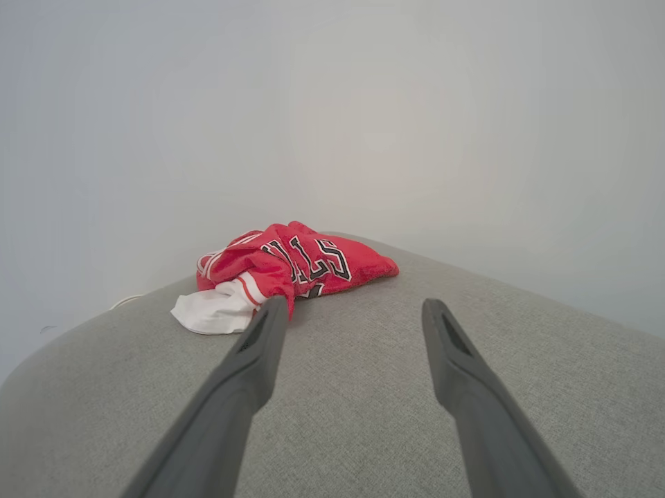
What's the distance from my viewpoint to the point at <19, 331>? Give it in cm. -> Roughly 81.3 centimetres.
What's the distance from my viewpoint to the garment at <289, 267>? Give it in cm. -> Roughly 36.9 centimetres.
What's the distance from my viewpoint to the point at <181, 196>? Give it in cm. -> Roughly 84.7 centimetres.
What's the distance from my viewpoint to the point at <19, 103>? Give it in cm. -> Roughly 67.3 centimetres.
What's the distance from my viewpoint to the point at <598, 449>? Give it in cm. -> Roughly 19.7 centimetres.
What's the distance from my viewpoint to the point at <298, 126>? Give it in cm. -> Roughly 84.8 centimetres.
